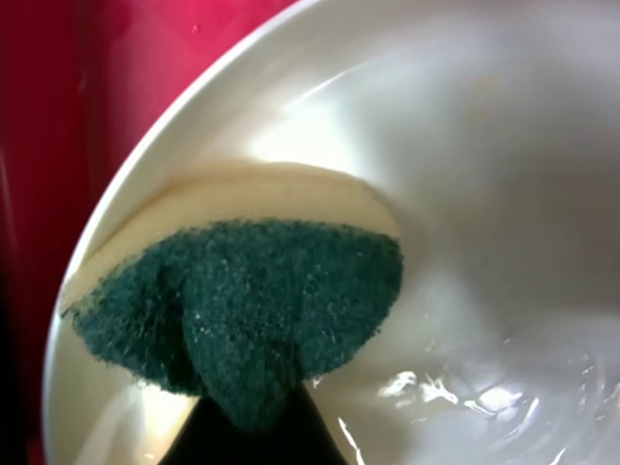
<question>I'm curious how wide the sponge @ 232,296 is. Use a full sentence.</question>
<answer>The sponge @ 232,296 is roughly 54 millimeters across.</answer>
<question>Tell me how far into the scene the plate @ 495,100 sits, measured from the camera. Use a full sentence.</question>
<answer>From the lens, the plate @ 495,100 is about 83 millimeters away.</answer>
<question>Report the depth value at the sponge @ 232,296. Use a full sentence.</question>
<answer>The sponge @ 232,296 sits 72 millimeters from the camera.</answer>
